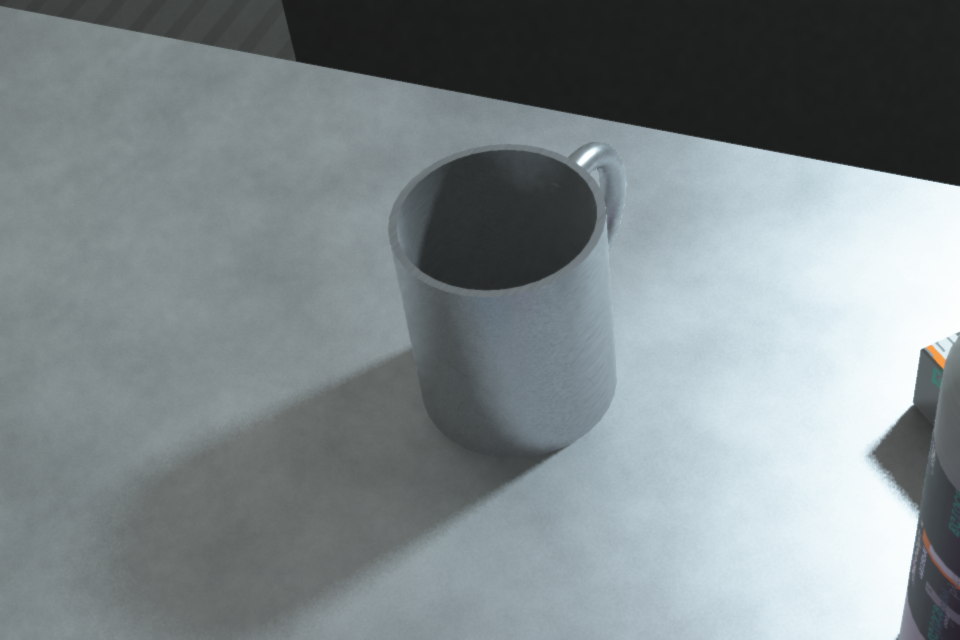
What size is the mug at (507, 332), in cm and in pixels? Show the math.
Physical size ≈ 11.3 cm
Edge pixels: (507, 144), (507, 457)
Size in the image = 457 - 144 = 313 px
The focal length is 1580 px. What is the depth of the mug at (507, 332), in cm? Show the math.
Distance from the camera = focal length × physical size / size in the image = 1580 × 11.3 / 313 = 57.0 cm
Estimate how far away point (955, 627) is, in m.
0.44
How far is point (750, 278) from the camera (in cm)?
62.2
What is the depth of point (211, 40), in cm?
183.8
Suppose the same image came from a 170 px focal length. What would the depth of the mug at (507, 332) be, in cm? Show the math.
Distance from the camera = focal length × physical size / size in the image = 170 × 11.3 / 313 = 6.1 cm
